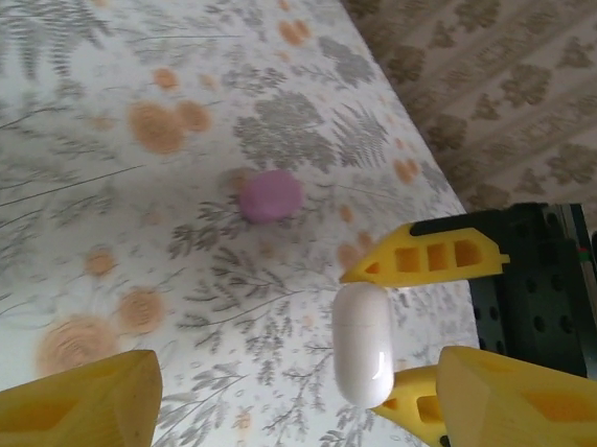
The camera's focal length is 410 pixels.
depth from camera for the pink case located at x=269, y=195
13.1 in
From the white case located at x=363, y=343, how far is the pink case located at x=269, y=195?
8.3 in
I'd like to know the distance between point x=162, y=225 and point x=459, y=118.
22.9 in
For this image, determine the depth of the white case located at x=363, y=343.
5.4 in
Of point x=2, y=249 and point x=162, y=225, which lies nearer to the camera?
point x=2, y=249
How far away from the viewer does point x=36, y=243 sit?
8.8 in
